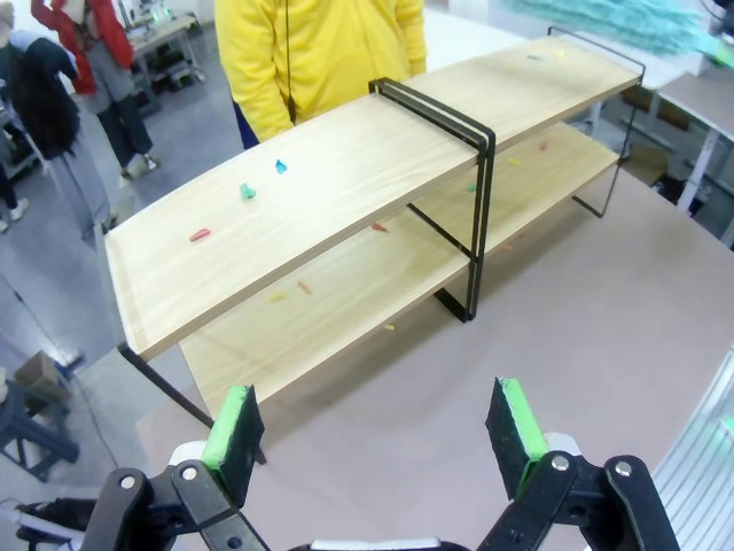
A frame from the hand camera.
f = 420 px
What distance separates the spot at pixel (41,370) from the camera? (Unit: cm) Depth: 140 centimetres.
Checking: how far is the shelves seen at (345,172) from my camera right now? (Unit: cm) 43 centimetres or so.
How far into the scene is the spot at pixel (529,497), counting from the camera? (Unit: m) Depth: 0.08 metres.
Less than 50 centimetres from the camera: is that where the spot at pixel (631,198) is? no
